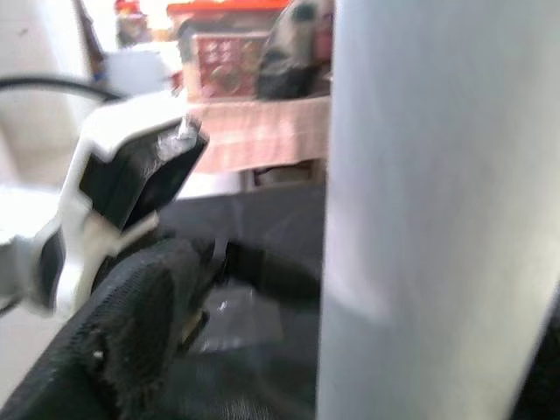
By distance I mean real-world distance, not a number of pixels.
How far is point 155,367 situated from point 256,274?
0.108 m

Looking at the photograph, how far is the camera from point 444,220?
0.050 m

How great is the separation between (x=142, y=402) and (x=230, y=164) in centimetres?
73.4

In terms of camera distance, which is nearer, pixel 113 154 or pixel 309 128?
pixel 113 154

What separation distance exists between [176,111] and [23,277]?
0.313 ft

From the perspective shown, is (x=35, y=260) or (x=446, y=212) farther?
(x=35, y=260)

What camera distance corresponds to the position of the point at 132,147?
0.120 meters

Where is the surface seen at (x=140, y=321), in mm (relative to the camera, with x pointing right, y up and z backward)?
(-24, -20, -62)

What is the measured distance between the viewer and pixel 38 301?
15.0 cm

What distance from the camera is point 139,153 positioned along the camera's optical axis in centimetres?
12.1

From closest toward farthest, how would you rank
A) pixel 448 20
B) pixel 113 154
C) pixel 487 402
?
pixel 448 20
pixel 487 402
pixel 113 154

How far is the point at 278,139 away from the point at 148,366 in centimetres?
75.8

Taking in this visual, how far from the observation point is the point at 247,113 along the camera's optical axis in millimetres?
754

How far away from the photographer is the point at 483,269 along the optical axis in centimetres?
5.3

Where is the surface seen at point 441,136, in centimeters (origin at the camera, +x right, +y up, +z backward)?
(2.3, 1.0, -5.0)

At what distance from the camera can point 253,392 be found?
217 mm

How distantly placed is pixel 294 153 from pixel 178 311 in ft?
2.516

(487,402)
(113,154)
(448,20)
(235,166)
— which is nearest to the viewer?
(448,20)

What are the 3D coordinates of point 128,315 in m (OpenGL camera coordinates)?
(-0.026, -0.018, -0.060)

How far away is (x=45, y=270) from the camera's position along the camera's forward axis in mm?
145

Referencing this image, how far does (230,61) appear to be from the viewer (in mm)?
799

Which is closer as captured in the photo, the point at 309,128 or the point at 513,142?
the point at 513,142

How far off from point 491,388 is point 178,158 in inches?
4.64
